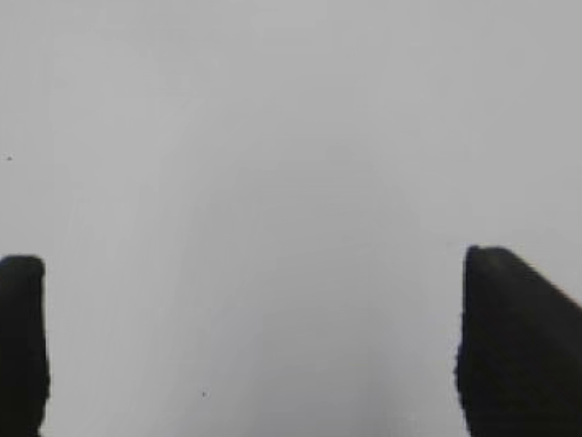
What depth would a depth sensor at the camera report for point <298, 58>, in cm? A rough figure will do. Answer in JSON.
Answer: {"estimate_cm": 45}
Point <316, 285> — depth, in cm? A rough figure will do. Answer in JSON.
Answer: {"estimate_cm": 38}
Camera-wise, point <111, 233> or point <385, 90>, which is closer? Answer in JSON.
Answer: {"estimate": "point <111, 233>"}
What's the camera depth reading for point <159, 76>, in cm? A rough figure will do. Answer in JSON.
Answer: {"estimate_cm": 43}
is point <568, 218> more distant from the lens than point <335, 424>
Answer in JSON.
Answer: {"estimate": true}
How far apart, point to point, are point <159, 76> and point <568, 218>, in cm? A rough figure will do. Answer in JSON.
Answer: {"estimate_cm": 22}
